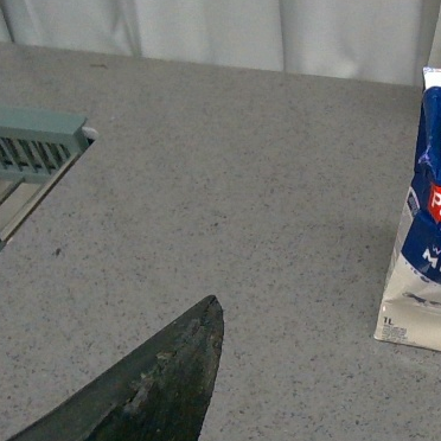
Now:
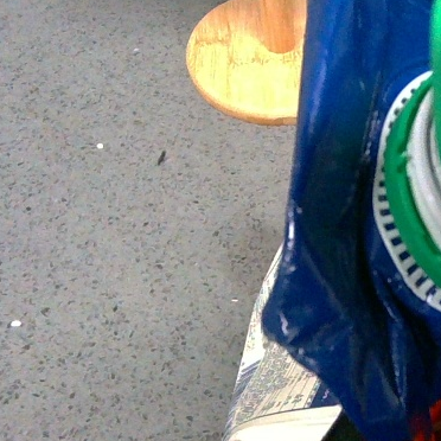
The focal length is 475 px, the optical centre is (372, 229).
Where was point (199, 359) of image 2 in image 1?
out of view
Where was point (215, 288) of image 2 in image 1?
out of view
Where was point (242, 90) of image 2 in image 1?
out of view
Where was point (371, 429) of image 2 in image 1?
on the gripper
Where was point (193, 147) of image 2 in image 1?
hidden
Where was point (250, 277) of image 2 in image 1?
out of view
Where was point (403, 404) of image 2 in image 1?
on the gripper
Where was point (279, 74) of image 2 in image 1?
out of view
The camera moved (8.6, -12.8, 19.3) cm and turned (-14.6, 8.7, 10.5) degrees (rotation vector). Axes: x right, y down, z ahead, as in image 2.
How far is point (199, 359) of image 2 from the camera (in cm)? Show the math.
Match in image 1: out of view, so can't triangulate
Depth by eye: about 22.7 cm
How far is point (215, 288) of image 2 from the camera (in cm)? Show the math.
Match in image 1: out of view, so can't triangulate
Depth by eye: about 24.7 cm
